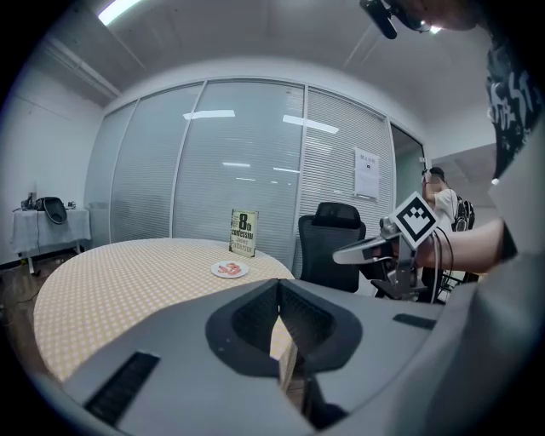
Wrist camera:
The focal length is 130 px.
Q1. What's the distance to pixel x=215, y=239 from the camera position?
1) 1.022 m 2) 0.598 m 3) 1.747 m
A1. 1

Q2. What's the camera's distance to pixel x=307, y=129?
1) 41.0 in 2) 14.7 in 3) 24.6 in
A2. 1

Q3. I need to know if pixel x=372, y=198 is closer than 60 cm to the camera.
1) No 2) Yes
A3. 1

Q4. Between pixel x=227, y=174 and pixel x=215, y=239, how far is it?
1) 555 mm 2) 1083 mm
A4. 1

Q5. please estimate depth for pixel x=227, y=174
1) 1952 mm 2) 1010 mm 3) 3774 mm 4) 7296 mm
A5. 2

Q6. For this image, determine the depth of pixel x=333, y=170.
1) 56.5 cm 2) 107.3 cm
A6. 2

